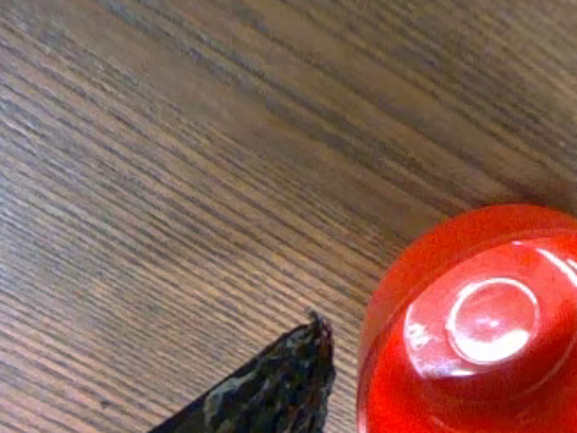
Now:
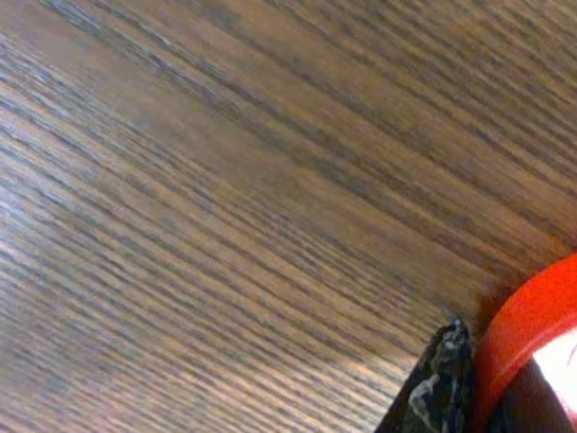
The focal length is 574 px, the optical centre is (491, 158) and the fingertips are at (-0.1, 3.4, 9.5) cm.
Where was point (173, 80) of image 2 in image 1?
[210, 69]
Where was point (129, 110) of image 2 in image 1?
[174, 93]
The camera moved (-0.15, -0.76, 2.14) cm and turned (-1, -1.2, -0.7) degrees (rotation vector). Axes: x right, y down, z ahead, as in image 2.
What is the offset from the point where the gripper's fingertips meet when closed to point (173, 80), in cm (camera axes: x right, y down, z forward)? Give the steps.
In image 1: (210, 69)
Lens distortion: small
Corrected for the turn = (210, 69) rotated by (1, 1.2, 0.7) degrees = (225, 56)
Parallax in x = 225 - 173 = 52 px
Pixels from centre = 225 - 491 = -266 px
Depth = (focal length * move right - pixels from centre * move ahead) / parallax = (574 * (-0.15) - (-266) * 2.14) / 52 = (-86.1 - (-569.24)) / 52 = 483.14 / 52 = 9.3 cm
Right of the camera = (x - centre x) * depth / focal length = (173 - 491) * 9.3 / 574 = -5.2 cm
Down from the camera = (y - centre y) * depth / focal length = (80 - 158) * 9.3 / 574 = -1.3 cm
Offset = (right, down, depth) - fingertips = (-5.2, -1.3, 9.3) - (-0.1, 3.4, 9.5) = (-5.1, -4.7, -0.2) cm
Would the fingertips close on that exact spot? no
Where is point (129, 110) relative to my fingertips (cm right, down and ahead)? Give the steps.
In image 1: (174, 93)
Lens distortion: small
Corrected for the turn = (174, 93) rotated by (1, 1.2, 0.7) degrees = (190, 80)
Parallax in x = 190 - 129 = 61 px
Pixels from centre = 190 - 491 = -301 px
Depth = (focal length * move right - pixels from centre * move ahead) / parallax = (574 * (-0.15) - (-301) * 2.14) / 61 = (-86.1 - (-644.14)) / 61 = 558.04 / 61 = 9.1 cm
Right of the camera = (x - centre x) * depth / focal length = (129 - 491) * 9.1 / 574 = -5.7 cm
Down from the camera = (y - centre y) * depth / focal length = (110 - 158) * 9.1 / 574 = -0.8 cm
Offset = (right, down, depth) - fingertips = (-5.7, -0.8, 9.1) - (-0.1, 3.4, 9.5) = (-5.6, -4.2, -0.4) cm
Would the fingertips close on that exact spot? no
